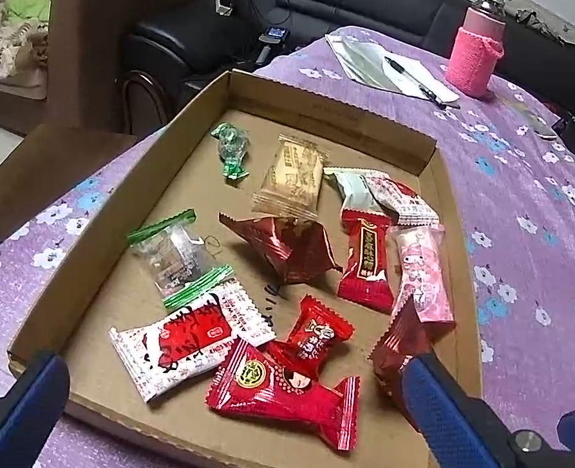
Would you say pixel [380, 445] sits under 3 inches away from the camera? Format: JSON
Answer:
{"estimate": false}
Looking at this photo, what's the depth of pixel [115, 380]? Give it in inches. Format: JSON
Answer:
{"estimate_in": 6.3}
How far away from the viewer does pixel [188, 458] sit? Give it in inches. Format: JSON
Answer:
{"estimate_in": 5.0}
